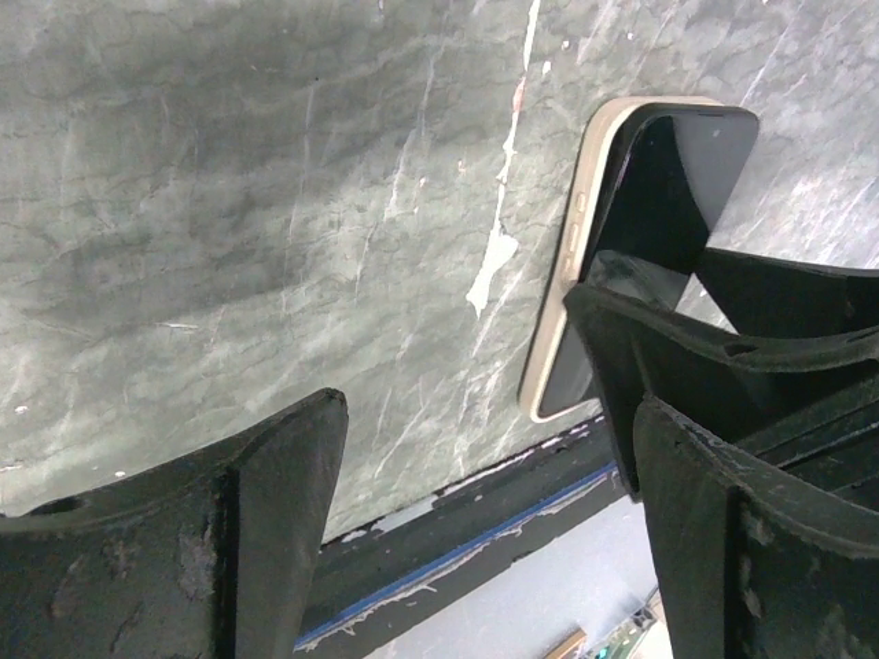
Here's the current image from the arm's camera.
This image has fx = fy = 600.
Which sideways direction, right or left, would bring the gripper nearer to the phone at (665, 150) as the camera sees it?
right
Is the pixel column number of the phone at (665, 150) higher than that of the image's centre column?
yes
